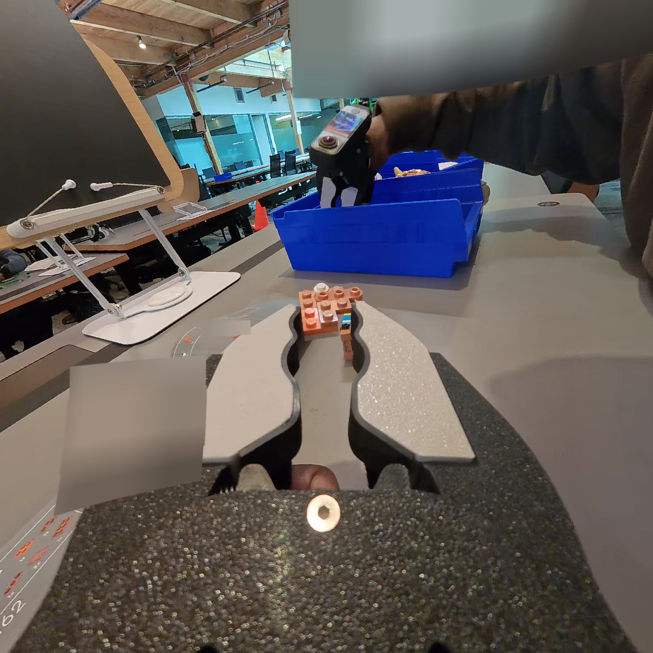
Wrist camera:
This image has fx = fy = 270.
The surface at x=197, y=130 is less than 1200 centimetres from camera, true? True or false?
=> True
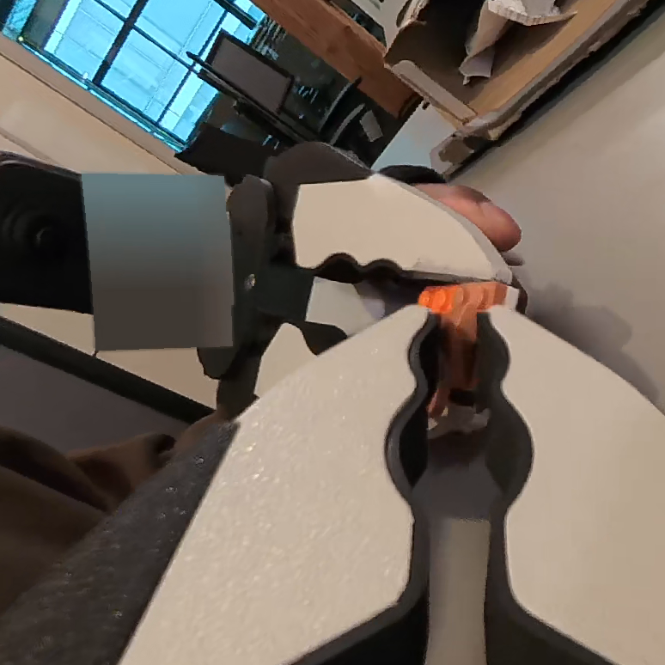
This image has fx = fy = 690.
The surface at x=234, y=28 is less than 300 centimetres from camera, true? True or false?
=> False
